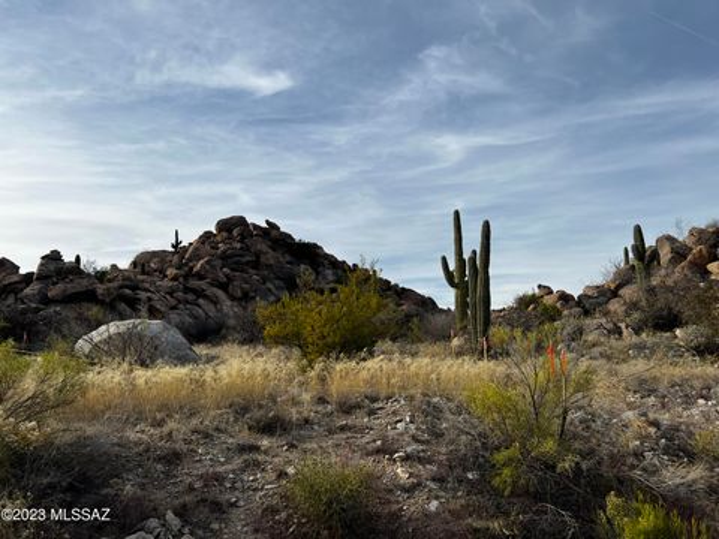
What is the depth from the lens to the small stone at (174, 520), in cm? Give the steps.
Opposite edges: (165, 512), (181, 533)
True size across the view ~ 22.3 cm
Apparent size = sqrt((181 - 165)**2 + (533 - 512)**2) = 26 px
Focal length ~ 670 px
Distance = focal length * true size / apparent size = 670 * 22.3 / 26 = 574.7 cm
